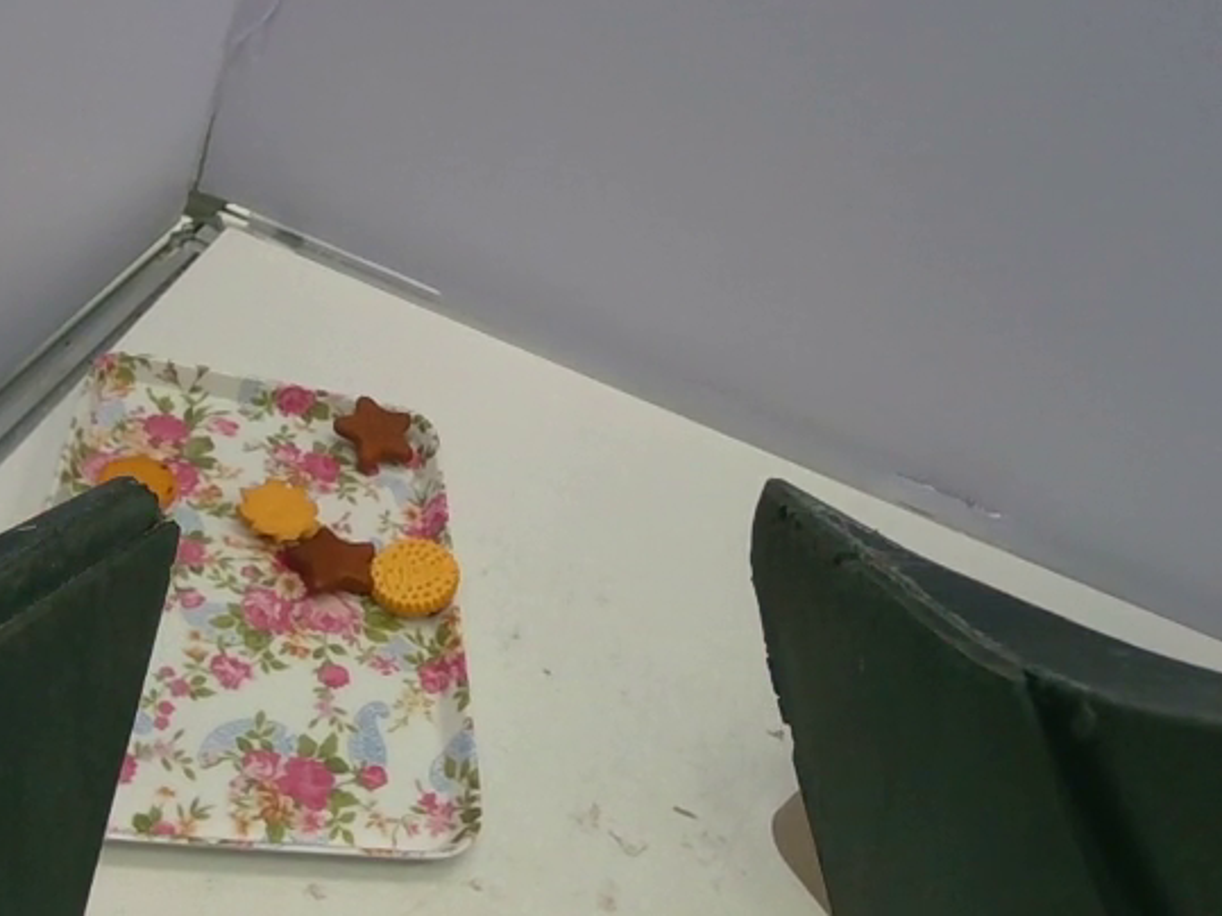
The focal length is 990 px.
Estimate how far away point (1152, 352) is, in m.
0.72
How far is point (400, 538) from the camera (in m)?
0.54
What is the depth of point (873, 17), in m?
0.63
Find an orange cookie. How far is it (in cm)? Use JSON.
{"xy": [413, 570], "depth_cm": 52.6}
